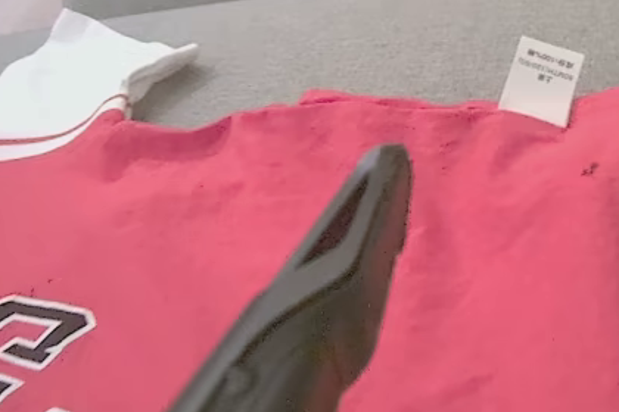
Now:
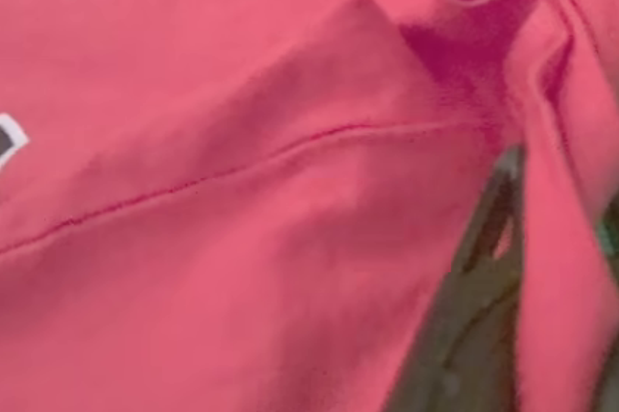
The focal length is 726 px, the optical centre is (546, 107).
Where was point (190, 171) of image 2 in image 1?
out of view
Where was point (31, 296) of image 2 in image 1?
out of view
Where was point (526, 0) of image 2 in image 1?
out of view
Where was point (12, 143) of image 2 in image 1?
out of view
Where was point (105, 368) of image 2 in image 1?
out of view
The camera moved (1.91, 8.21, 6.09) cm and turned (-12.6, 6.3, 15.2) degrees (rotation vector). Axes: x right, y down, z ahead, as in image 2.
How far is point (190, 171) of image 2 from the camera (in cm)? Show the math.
Match in image 1: out of view, so can't triangulate
Estimated depth: about 11.8 cm
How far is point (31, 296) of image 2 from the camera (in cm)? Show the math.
Match in image 1: out of view, so can't triangulate
Estimated depth: about 12.0 cm
